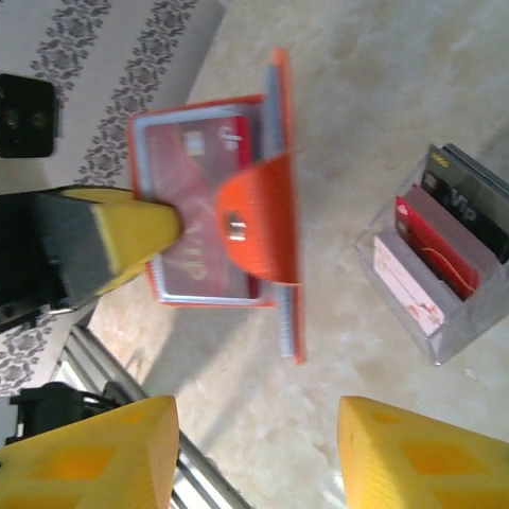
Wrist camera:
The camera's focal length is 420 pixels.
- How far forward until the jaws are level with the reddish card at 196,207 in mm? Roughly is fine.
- 125 mm.
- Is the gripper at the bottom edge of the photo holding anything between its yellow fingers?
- No, there is nothing held between the two yellow fingers at the bottom edge.
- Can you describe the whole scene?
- Another gripper with yellow fingers holds an orange card wallet with a reddish card visible inside. To the right, a clear holder with several cards in it sits on a mottled pale surface. Patterned grey and white material and a metal rail are on the left, and two yellow gripper fingers show at the bottom edge.
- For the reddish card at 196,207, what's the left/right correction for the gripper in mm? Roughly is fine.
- 29 mm to the left.
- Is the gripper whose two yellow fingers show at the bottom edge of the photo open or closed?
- Open, with fingers apart
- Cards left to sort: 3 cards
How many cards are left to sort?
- 3 cards
